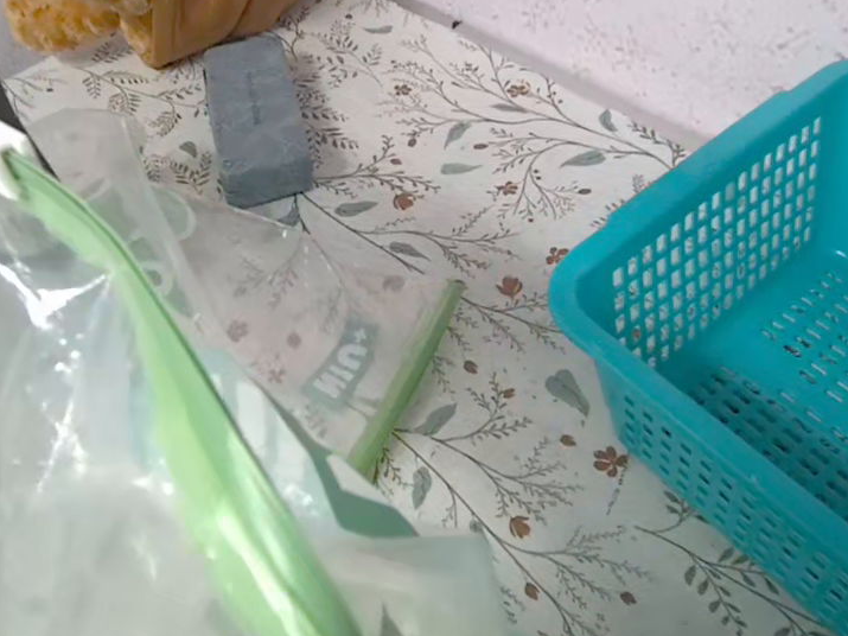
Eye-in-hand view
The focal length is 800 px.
The true width of the grey rectangular block at (260, 135) is 66 millimeters.
Measured from the camera, the grey rectangular block at (260, 135) is 585 millimeters away.
